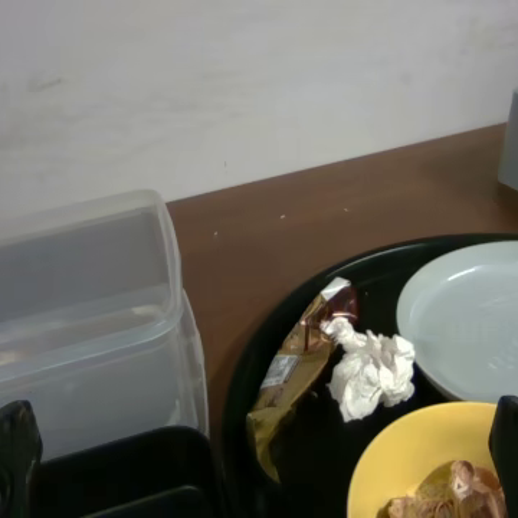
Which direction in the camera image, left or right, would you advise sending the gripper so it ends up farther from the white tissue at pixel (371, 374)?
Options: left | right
left
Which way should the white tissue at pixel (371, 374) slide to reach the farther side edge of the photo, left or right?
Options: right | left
left
